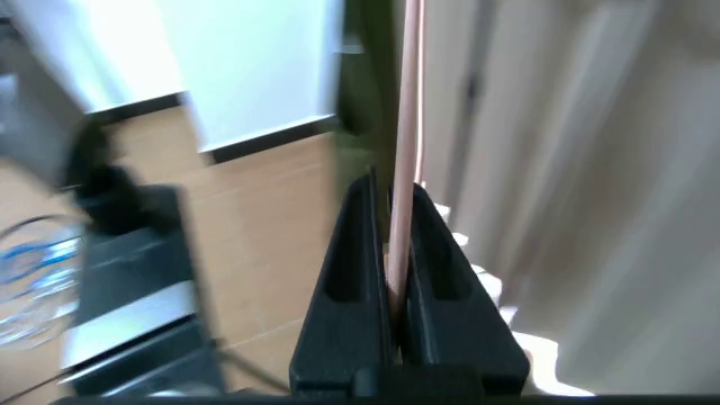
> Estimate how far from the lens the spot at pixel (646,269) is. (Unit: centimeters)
73.2cm.
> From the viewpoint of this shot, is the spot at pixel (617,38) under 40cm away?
nope
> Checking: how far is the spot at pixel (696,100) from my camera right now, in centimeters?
Depth: 54.8cm.
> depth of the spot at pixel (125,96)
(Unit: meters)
Around 2.448m.
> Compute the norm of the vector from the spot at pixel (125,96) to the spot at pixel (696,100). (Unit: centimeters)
About 288.0cm, straight-line.
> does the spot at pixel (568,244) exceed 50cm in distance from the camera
yep
